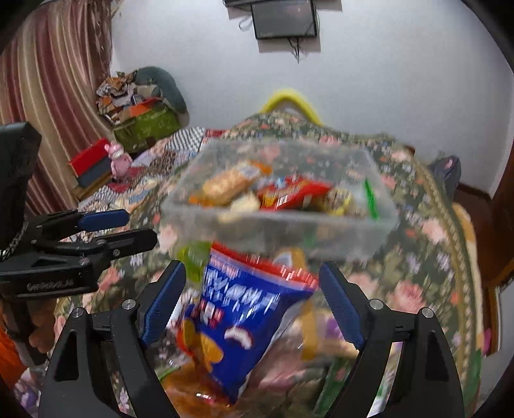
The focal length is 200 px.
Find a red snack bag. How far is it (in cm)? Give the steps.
Location: (289, 192)
Edge pixels: (261, 201), (325, 182)
Span in pixels = √((325 - 261)² + (201 - 182)²) = 67 px
Physical span ≈ 7.7 cm
Depth = focal length · physical span / span in pixels = 200 · 7.7 / 67 = 23.0 cm
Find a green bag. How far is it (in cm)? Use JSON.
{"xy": [159, 122], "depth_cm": 137.9}
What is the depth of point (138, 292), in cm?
20.8
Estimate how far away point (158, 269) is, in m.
0.237
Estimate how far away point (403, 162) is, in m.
0.374
